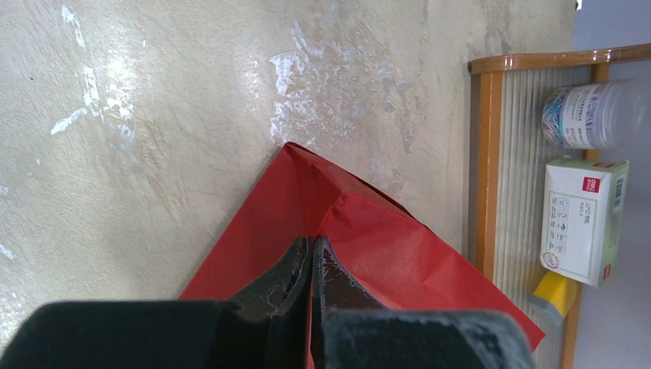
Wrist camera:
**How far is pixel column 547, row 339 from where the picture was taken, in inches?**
16.1 in.

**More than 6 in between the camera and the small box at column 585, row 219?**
Yes.

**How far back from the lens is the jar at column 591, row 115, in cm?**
26.8 cm.

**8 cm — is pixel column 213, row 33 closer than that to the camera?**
No.

